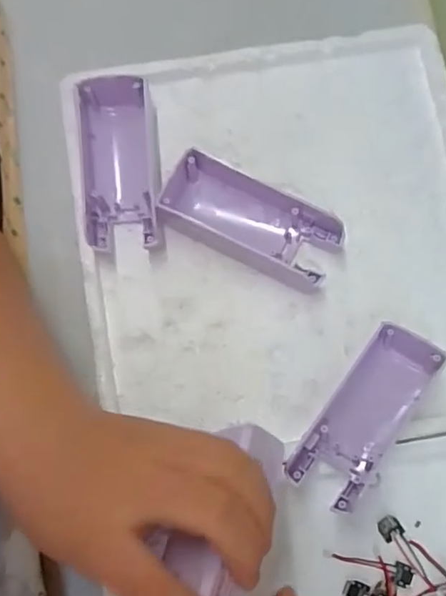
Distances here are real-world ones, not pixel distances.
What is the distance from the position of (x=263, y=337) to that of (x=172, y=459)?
0.136m

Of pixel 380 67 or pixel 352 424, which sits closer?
pixel 352 424

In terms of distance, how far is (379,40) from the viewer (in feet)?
1.321

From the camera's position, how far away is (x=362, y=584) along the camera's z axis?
28.3 cm

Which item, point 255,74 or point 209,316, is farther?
point 255,74

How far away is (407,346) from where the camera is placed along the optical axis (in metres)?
0.313

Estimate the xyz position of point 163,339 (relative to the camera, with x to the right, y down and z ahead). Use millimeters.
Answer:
(-35, 27, 348)

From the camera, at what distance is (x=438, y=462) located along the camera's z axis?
0.998 feet

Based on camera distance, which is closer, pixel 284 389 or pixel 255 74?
pixel 284 389

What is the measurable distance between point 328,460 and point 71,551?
148 mm

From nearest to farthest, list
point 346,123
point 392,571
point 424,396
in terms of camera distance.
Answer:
point 392,571 → point 424,396 → point 346,123

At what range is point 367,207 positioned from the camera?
1.218 feet

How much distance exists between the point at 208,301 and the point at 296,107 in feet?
0.490

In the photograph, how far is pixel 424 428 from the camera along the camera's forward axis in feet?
1.012

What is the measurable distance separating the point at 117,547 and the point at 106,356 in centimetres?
15.3

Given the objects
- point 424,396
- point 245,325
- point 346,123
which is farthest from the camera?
point 346,123

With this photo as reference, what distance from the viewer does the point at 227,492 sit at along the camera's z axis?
0.676ft

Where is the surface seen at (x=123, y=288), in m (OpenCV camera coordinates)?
(-0.061, -0.003, 0.364)

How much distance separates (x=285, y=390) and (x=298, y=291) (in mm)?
64

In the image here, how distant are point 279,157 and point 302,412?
17.5 centimetres

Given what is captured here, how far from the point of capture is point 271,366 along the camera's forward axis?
13.22 inches

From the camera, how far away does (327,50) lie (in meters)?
0.405

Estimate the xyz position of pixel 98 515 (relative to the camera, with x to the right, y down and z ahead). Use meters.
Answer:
(-0.049, 0.086, 0.213)
